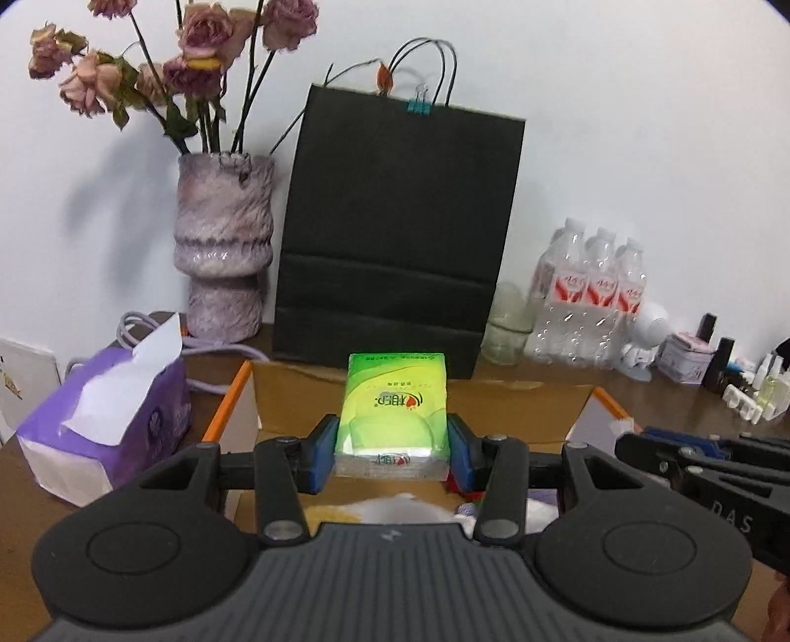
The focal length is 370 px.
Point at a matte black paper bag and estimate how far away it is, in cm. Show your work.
Pixel: (395, 237)
Endpoints: (284, 219), (502, 256)
Size in the image = sqrt((502 - 284)^2 + (256 - 219)^2) = 221 px
Actual size: about 25.2 cm
Distance = focal length * actual size / size in the image = 370 * 25.2 / 221 = 42.2 cm
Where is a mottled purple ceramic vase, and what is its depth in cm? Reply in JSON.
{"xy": [222, 247], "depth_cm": 38.7}
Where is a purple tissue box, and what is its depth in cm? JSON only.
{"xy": [106, 424], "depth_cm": 16.4}
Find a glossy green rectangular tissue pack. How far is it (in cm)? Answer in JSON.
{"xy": [392, 410], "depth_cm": 15.1}
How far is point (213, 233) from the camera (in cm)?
37.4
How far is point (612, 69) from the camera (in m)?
0.40
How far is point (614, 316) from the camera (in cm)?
51.9
